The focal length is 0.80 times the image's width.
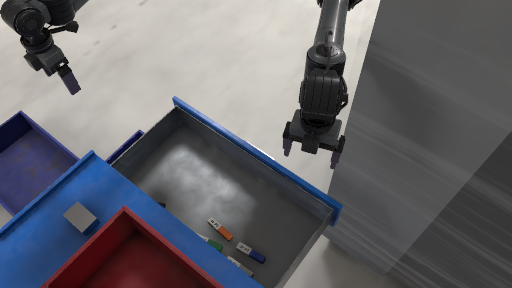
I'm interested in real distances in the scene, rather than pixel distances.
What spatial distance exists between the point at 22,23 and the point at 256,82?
64.45 inches

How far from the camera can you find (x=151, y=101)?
2388 millimetres

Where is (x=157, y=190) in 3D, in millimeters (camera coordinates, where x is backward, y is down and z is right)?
(-1335, 150, -318)

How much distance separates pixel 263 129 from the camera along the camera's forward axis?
2.262 m

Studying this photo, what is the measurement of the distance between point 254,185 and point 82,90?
1.575 m

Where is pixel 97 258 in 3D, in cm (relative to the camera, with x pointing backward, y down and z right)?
(-101.7, 28.2, -39.0)

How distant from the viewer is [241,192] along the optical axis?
1324mm

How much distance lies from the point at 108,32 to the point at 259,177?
1874 mm

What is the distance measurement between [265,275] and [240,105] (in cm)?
132.2

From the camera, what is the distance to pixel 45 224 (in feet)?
3.660

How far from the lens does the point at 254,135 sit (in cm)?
224.2

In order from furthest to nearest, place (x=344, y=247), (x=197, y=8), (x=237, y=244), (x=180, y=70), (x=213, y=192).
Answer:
(x=197, y=8), (x=180, y=70), (x=344, y=247), (x=213, y=192), (x=237, y=244)

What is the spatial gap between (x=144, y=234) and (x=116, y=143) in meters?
1.265

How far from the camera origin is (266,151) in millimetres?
2185

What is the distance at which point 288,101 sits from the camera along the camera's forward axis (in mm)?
2362

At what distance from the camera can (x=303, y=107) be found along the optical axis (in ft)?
2.367

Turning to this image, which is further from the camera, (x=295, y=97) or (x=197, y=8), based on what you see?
(x=197, y=8)

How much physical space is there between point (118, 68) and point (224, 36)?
69.2 cm

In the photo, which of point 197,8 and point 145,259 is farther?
point 197,8

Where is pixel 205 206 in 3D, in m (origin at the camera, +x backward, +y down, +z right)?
(-1.301, 0.197, -0.159)

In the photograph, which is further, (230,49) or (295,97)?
(230,49)

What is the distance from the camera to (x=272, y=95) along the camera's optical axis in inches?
94.06

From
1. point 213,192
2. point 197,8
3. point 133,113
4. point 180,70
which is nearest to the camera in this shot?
point 213,192
